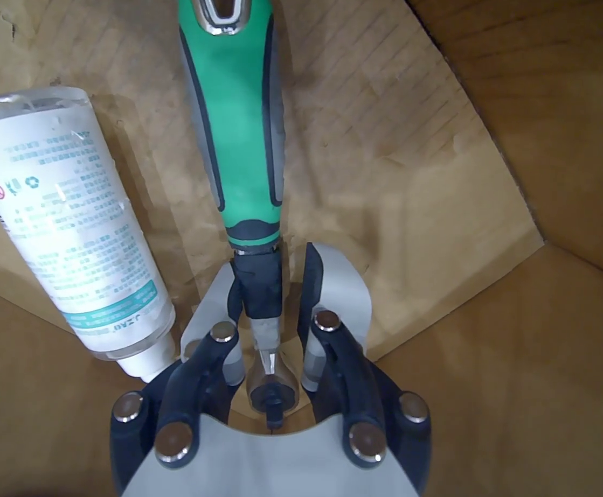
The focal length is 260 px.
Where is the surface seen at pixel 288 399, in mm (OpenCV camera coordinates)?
(-6, 70, 118)

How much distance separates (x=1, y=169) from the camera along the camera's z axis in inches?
2.31

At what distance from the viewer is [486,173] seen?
115 mm

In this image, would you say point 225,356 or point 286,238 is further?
point 286,238

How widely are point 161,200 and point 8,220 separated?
0.160 ft

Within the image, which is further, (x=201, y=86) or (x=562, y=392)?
(x=562, y=392)

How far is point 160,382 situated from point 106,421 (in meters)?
0.10

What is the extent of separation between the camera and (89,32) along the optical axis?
74 mm

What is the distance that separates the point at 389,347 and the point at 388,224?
0.09 meters

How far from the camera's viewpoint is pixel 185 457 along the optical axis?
4.9cm

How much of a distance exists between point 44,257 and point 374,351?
0.565 feet

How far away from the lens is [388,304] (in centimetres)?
15.0

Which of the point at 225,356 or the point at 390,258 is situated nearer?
the point at 225,356

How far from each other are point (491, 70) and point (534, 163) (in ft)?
0.14

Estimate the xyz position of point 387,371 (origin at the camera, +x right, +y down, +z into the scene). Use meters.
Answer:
(0.054, 0.079, 0.166)

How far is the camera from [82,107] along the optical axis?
7.1 centimetres

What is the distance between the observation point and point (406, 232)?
12.7 centimetres

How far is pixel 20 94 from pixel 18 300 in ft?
0.41

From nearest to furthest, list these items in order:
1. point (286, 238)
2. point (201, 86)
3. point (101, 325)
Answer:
point (201, 86) < point (101, 325) < point (286, 238)

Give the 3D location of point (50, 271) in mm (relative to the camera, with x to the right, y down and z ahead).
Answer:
(-81, 8, 76)

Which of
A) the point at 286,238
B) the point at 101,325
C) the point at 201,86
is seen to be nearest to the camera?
the point at 201,86

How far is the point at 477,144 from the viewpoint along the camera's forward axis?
108 millimetres

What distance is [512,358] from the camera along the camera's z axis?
0.12 m
